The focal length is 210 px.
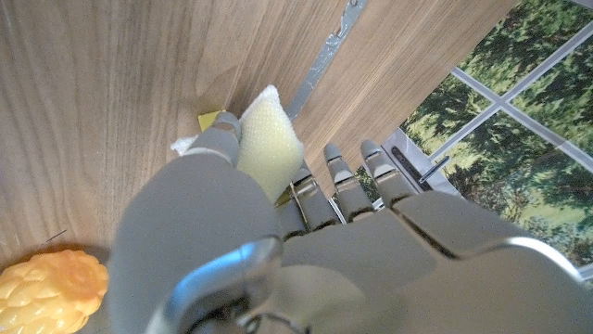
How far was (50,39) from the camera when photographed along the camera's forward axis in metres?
0.110

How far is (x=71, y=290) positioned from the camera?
0.676ft

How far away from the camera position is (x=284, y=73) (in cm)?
19.4

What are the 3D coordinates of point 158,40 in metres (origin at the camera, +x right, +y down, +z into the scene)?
(-0.085, -0.077, 0.132)

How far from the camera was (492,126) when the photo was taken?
30.2 cm

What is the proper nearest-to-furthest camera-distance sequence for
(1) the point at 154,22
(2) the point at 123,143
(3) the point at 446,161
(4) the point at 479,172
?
(1) the point at 154,22 < (2) the point at 123,143 < (4) the point at 479,172 < (3) the point at 446,161

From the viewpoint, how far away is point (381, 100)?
0.305m

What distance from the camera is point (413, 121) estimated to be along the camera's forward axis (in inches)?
15.03

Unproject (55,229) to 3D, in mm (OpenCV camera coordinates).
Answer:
(-225, 50, 196)

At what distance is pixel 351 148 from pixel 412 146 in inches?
4.52

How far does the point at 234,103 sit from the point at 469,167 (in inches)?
13.91

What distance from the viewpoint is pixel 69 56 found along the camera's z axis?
118 millimetres

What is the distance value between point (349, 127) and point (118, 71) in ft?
0.894

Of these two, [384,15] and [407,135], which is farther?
[407,135]

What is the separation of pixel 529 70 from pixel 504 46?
4.7 cm

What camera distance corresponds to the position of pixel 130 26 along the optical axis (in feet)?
0.396

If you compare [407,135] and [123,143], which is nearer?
[123,143]

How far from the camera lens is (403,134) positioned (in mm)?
393

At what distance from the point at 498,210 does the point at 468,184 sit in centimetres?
4.6

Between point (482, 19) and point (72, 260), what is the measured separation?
56.1cm

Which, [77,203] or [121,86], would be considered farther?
[77,203]

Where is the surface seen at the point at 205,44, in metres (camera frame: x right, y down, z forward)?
(-0.062, -0.083, 0.146)

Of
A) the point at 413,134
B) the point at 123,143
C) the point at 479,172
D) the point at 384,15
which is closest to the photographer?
the point at 123,143
